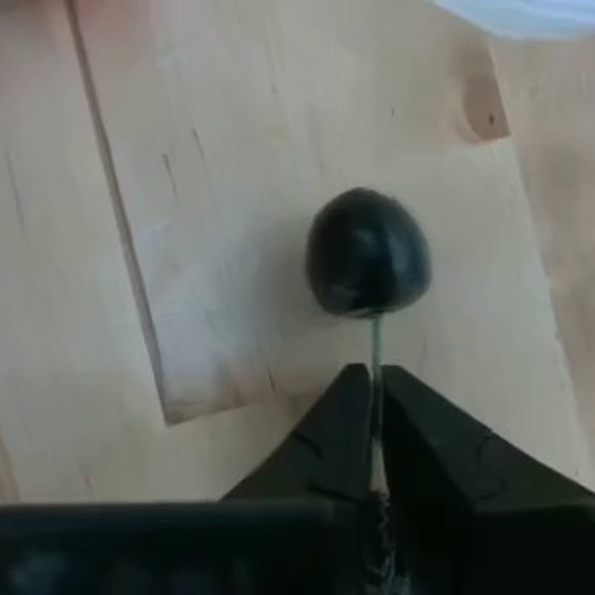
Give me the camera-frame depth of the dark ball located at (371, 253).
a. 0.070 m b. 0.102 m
b

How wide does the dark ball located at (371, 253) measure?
0.025 m

